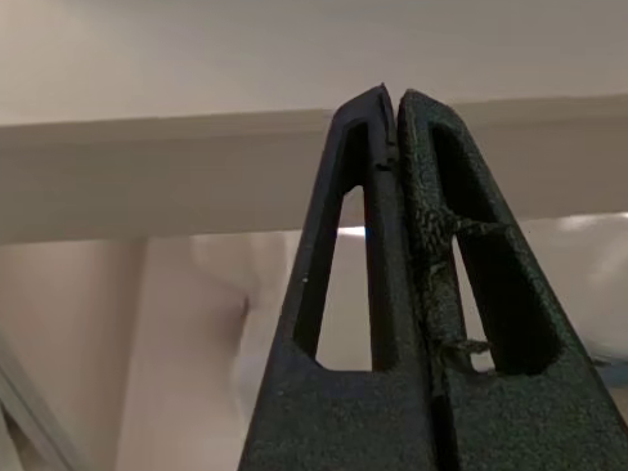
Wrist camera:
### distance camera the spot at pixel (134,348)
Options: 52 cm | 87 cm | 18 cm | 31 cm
87 cm

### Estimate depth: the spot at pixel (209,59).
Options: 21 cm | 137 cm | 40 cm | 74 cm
40 cm

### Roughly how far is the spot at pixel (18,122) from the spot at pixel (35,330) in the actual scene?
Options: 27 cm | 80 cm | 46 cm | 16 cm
27 cm

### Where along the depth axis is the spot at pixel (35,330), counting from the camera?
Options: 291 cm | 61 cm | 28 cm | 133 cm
61 cm

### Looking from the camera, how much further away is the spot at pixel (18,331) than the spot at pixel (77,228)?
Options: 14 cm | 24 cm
14 cm

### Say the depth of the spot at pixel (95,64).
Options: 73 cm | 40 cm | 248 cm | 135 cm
40 cm

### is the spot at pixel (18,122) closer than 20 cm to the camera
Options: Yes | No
No

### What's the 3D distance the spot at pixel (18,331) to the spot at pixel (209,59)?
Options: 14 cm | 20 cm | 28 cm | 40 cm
28 cm

